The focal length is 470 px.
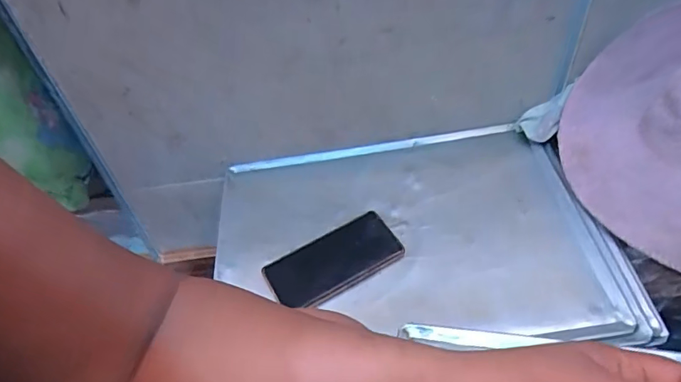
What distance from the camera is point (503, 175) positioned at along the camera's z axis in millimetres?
607

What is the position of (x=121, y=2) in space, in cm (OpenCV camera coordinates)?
(-25.5, -22.1, 54.5)

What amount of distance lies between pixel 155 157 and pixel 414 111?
383mm

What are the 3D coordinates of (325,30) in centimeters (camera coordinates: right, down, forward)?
(-1.8, -18.6, 53.9)

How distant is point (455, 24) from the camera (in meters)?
0.530

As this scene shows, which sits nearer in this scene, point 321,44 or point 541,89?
point 321,44

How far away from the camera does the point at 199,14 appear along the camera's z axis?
0.547 metres

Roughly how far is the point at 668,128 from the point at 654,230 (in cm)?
11.4

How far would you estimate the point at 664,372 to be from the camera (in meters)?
0.239

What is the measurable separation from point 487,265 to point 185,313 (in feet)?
1.198

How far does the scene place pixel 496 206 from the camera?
1.913 feet

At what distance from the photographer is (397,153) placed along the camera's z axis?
67.2 cm

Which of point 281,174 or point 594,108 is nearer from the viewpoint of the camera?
point 594,108

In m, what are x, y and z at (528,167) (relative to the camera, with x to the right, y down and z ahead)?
(0.244, -0.031, 0.607)

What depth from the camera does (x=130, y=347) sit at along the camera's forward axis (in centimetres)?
27.2

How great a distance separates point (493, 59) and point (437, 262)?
0.861ft

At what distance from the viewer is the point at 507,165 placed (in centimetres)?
62.0

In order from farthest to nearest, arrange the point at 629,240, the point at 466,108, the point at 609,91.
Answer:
1. the point at 466,108
2. the point at 609,91
3. the point at 629,240

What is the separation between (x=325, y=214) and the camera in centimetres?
63.5

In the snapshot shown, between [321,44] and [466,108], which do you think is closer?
[321,44]

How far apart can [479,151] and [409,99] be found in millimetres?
124

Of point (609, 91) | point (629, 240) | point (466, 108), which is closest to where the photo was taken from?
point (629, 240)

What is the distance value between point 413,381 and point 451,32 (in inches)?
16.70
